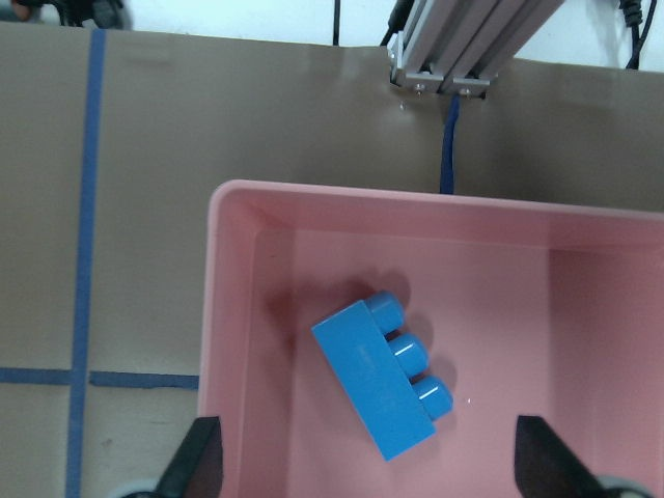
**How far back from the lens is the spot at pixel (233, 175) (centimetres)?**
33.9 centimetres

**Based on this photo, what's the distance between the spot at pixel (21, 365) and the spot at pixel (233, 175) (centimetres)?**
19.3 centimetres

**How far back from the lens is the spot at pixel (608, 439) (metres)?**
0.342 metres

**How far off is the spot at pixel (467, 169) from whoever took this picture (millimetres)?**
348 millimetres

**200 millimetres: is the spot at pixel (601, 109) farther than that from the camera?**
yes

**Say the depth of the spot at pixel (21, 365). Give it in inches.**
12.8 inches

